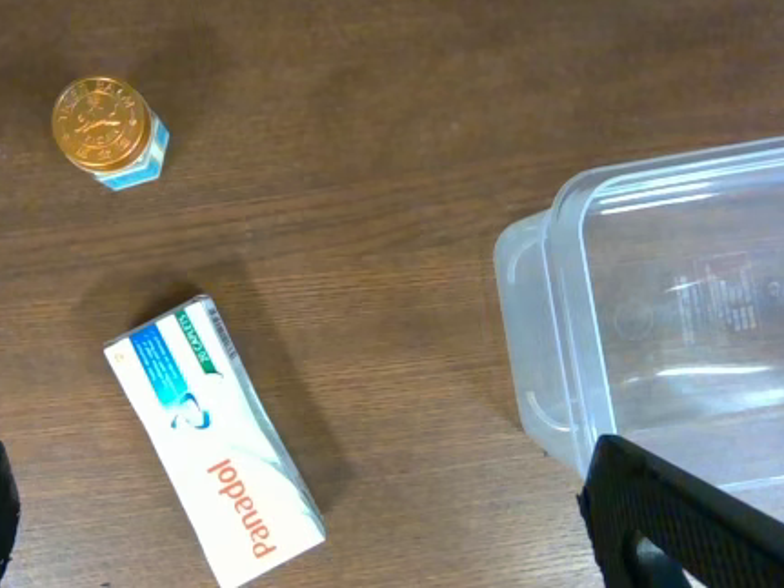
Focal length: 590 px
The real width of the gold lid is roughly 0.04 m.
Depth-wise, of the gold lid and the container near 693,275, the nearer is the gold lid.
